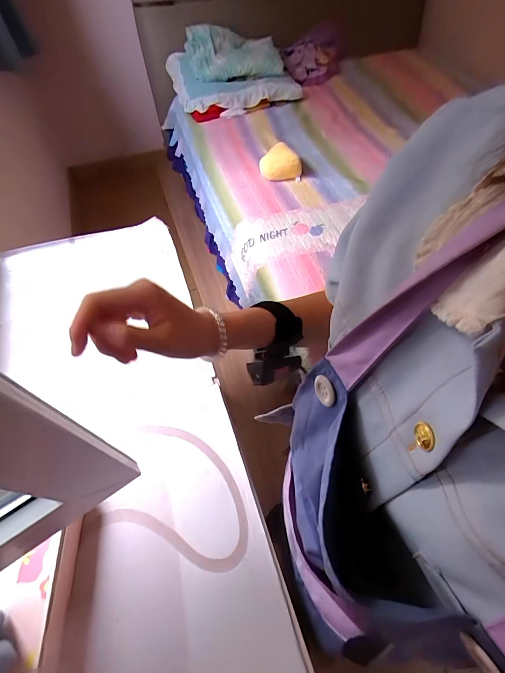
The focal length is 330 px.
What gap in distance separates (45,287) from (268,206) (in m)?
1.026

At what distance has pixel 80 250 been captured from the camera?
984mm

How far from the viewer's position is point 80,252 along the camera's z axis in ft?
3.233

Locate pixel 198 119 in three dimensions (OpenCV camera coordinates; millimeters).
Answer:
(-374, -1506, 2260)

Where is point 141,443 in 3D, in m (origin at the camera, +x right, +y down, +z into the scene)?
(-0.224, 0.217, 0.658)

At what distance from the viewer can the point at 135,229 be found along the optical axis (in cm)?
102.0

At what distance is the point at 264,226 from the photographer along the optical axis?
144.8 centimetres

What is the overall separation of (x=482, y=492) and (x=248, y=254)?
4.253 ft

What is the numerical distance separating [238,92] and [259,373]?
104.43 inches

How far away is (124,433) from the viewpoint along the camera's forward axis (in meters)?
0.666

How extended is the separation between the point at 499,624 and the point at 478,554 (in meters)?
0.027

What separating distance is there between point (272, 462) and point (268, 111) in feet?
7.848

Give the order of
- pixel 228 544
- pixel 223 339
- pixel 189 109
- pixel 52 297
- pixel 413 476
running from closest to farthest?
1. pixel 413 476
2. pixel 223 339
3. pixel 228 544
4. pixel 52 297
5. pixel 189 109

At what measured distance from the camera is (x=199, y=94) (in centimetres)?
233.9

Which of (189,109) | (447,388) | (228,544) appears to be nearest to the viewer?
(447,388)

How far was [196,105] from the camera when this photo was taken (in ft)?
7.433

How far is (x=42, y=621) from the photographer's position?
1.480 ft

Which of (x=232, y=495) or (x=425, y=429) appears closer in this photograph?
(x=425, y=429)

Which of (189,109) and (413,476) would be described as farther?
(189,109)

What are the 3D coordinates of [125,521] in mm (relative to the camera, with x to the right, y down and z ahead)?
(-227, 330, 580)

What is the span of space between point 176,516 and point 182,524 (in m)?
0.019

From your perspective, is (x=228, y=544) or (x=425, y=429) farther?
(x=228, y=544)

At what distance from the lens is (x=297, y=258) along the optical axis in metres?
1.270
